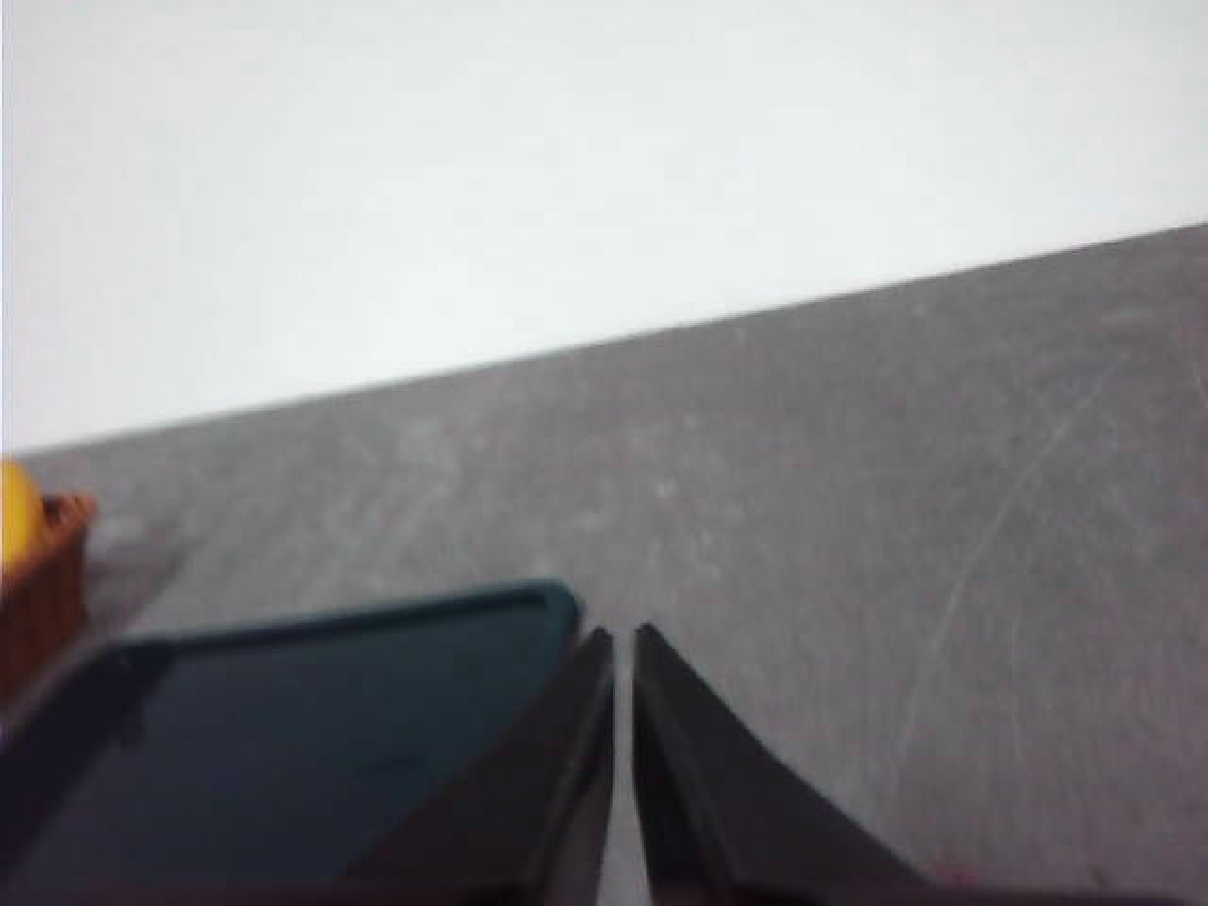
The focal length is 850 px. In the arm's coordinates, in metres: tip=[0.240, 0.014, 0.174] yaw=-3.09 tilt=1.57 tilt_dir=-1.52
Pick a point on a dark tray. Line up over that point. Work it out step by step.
Dark tray: pixel (284, 738)
Going straight down, the gripper lands: below the picture
Gap right in the picture ~ -0.182 m
Gap up in the picture ~ 0.191 m
Picture right, in the arm's axes = (cos(yaw), sin(yaw)) = (cos(-3.09), sin(-3.09)) = (-0.999, -0.052)
Picture up, in the arm's axes = (-sin(yaw), cos(yaw)) = (0.052, -0.999)
Move = gap right * picture right + gap up * picture up = -0.182 * (-0.999, -0.052) + 0.191 * (0.052, -0.999) = (0.192, -0.181) m
New position = tip + move = (0.240, 0.014) + (0.192, -0.181) = (0.432, -0.167) m
Distance to move = sqrt(0.192**2 + (-0.181)**2) = 0.264 m
Lined up before the move (within 0.02 m)? 0.264 >= 0.02, so no
